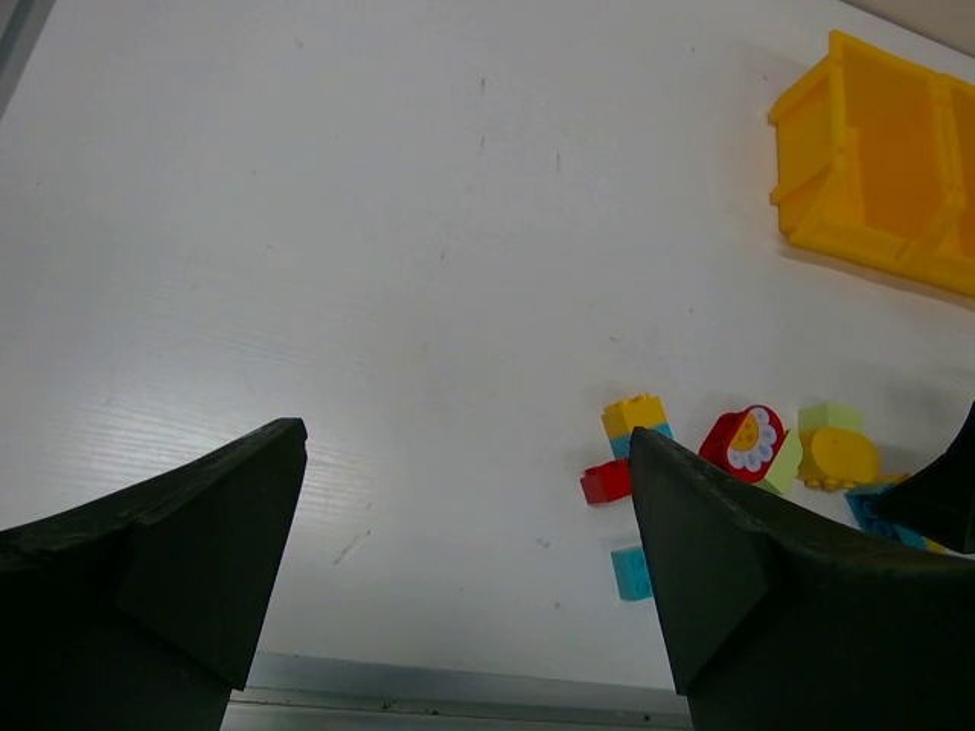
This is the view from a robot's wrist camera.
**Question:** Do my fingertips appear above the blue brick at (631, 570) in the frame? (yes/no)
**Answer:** Yes.

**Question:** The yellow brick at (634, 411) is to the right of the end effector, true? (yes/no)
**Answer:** Yes.

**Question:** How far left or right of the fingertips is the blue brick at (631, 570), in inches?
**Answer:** 4.0 right

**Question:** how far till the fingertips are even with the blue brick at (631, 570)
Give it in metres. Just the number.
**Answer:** 0.067

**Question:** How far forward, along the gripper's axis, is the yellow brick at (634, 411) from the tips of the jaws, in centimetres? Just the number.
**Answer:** 15.7

